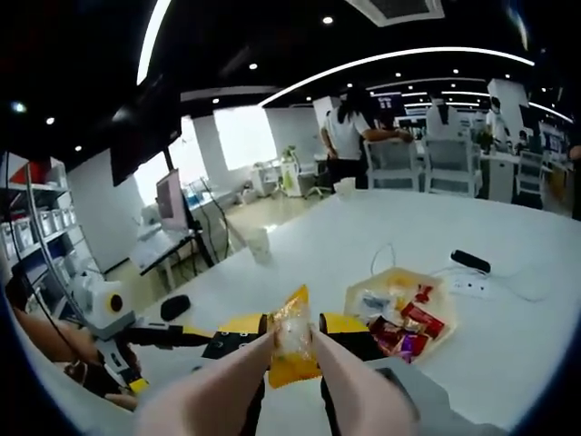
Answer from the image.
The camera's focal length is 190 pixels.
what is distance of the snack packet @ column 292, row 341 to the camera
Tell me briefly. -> The snack packet @ column 292, row 341 lies at roughly 0.099 m from the camera.
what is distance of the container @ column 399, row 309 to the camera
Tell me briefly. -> The container @ column 399, row 309 lies at roughly 0.276 m from the camera.
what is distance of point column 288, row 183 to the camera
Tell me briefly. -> Point column 288, row 183 lies at roughly 3.973 m from the camera.
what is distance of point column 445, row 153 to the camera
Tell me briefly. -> Point column 445, row 153 lies at roughly 1.145 m from the camera.
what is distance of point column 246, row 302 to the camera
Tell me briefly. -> Point column 246, row 302 lies at roughly 0.410 m from the camera.
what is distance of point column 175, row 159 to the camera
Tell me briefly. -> Point column 175, row 159 lies at roughly 3.632 m from the camera.
